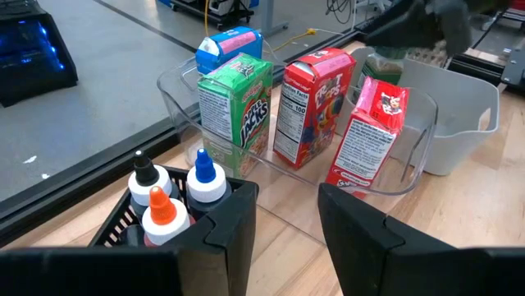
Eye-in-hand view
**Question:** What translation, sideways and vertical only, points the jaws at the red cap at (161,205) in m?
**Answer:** 0.071 meters to the left, then 0.028 meters down

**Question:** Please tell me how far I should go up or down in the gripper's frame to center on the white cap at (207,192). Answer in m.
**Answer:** 0.036 meters down

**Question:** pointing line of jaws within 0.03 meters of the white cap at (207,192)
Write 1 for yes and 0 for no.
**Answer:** 0

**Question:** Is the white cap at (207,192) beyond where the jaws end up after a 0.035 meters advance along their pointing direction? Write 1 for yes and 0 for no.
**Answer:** 1

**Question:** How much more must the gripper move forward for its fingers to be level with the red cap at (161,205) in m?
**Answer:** 0.038 meters

